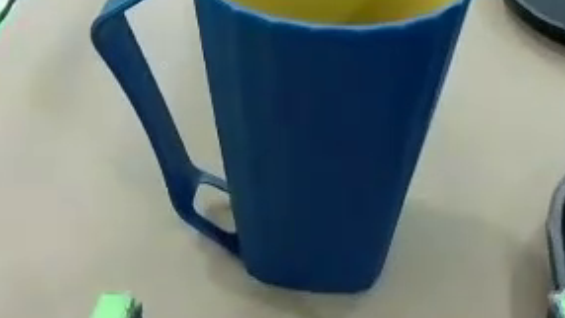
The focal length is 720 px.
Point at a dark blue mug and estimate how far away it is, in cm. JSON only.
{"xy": [330, 4], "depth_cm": 23.3}
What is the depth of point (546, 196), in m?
0.29
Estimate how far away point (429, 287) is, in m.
0.25
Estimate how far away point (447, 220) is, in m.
0.28
